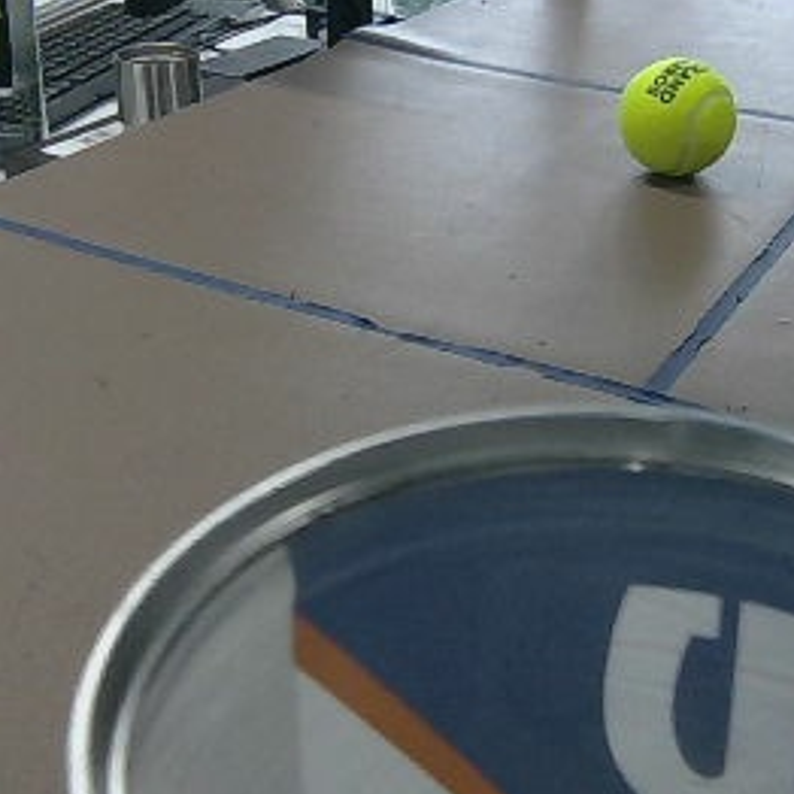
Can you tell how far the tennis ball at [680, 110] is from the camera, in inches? Around 30.7 inches.
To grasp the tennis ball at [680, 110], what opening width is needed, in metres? 0.064 metres or so.
